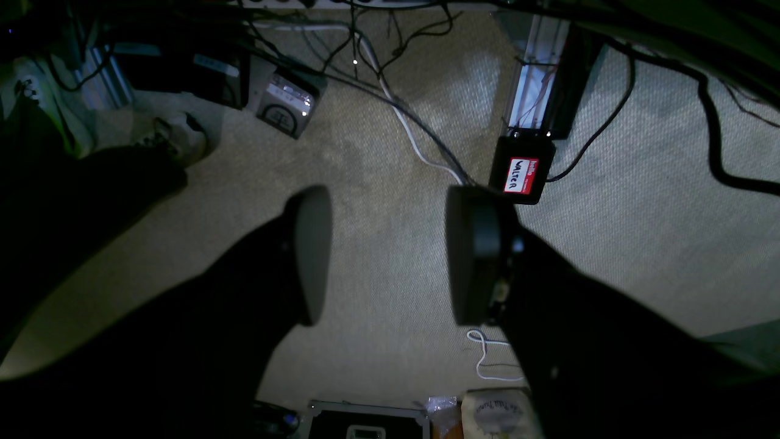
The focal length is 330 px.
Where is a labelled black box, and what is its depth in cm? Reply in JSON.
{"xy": [523, 173], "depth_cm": 60.0}
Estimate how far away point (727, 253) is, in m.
0.770
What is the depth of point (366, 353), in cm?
107.6
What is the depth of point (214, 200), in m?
0.819
